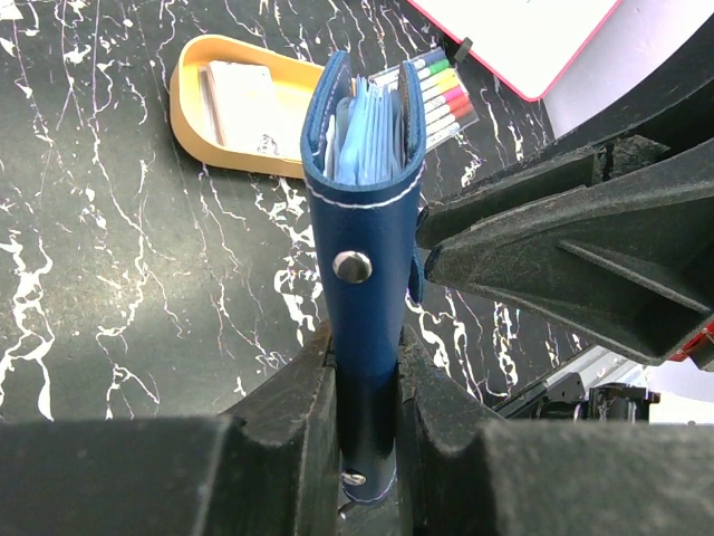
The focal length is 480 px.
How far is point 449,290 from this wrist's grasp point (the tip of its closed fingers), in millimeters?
413

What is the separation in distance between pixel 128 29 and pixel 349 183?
1.362 ft

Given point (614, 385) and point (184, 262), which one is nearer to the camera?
point (184, 262)

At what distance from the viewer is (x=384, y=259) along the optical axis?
0.274ft

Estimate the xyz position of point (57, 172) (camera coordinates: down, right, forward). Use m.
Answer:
(-0.068, -0.214, 0.352)

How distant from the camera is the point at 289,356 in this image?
0.424 m

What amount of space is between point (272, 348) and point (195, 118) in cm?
20.3

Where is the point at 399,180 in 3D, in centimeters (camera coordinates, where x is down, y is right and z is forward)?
(-1.4, 0.7, 7.6)

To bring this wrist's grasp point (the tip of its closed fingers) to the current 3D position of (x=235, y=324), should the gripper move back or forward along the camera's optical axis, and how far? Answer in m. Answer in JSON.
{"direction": "forward", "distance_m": 0.254}

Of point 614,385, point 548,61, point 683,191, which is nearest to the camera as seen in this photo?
point 683,191

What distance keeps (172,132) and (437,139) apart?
0.996ft

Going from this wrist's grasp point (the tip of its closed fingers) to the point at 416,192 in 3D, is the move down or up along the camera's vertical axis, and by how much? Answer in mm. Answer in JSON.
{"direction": "up", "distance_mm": 32}

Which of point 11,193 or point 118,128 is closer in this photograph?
point 11,193

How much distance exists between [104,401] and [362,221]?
33.1 cm

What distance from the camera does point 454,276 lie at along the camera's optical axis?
0.130m

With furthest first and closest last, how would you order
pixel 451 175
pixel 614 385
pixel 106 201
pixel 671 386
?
pixel 671 386, pixel 451 175, pixel 614 385, pixel 106 201

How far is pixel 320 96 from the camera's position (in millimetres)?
94

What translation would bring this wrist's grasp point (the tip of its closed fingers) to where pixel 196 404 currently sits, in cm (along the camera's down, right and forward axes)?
(8.6, -12.6, 22.4)

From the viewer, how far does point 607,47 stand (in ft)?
2.270

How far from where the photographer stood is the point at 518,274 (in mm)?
132

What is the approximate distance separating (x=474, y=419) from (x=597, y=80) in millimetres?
789

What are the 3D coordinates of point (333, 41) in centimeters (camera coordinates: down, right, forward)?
(-24.6, -2.6, 52.7)

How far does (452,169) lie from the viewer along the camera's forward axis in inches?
23.40

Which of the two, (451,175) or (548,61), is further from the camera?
(548,61)

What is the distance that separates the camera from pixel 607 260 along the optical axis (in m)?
0.128

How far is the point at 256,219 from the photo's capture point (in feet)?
1.420

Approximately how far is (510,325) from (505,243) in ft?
1.661
